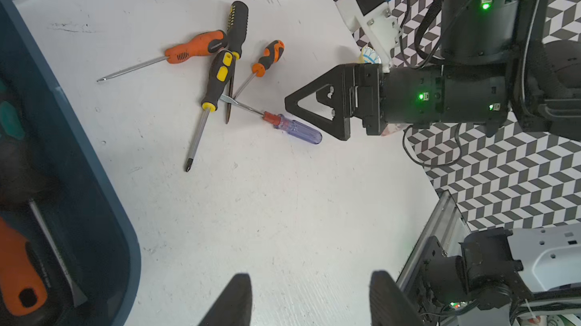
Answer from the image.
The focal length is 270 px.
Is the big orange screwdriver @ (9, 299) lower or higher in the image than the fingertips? lower
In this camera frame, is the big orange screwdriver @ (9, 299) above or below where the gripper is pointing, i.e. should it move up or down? down
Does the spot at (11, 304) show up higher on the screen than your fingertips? no
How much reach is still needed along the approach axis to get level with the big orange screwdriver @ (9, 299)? 0.9 inches
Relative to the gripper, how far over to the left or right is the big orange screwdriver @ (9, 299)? left: 5.9 inches
